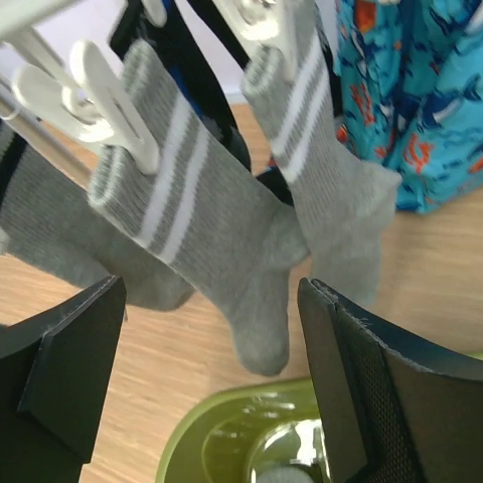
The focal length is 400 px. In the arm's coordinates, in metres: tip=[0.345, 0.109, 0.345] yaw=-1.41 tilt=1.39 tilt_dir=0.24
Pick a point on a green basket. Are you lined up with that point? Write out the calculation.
Green basket: at (226, 433)
Going straight down, the gripper lands at: (340, 395)
Offset right in the image ≈ -0.085 m
Offset up in the image ≈ -0.039 m
Image right, in the arm's axes = (cos(yaw), sin(yaw)) = (cos(-1.41), sin(-1.41)) = (0.160, -0.987)
Image up, in the arm's axes = (-sin(yaw), cos(yaw)) = (0.987, 0.160)
Move = offset right * image right + offset up * image up = -0.085 * (0.160, -0.987) + (-0.039) * (0.987, 0.160) = (-0.052, 0.078) m
Target = tip + move = (0.345, 0.109) + (-0.052, 0.078) = (0.293, 0.187) m
Distance to move = sqrt((-0.052)^2 + 0.078^2) = 0.094 m
Lined up (within 0.02 m)? 0.094 >= 0.02, so no
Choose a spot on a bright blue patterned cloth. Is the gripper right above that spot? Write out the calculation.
Bright blue patterned cloth: at (438, 91)
Going straight down, the gripper lands at: (340, 395)
Offset right in the image ≈ 0.126 m
Offset up in the image ≈ 0.179 m
Image right, in the arm's axes = (cos(yaw), sin(yaw)) = (cos(-1.41), sin(-1.41)) = (0.160, -0.987)
Image up, in the arm's axes = (-sin(yaw), cos(yaw)) = (0.987, 0.160)
Move = offset right * image right + offset up * image up = 0.126 * (0.160, -0.987) + 0.179 * (0.987, 0.160) = (0.197, -0.096) m
Target = tip + move = (0.345, 0.109) + (0.197, -0.096) = (0.542, 0.013) m
Distance to move = sqrt(0.197^2 + (-0.096)^2) = 0.219 m
Lined up (within 0.02 m)? 0.219 >= 0.02, so no
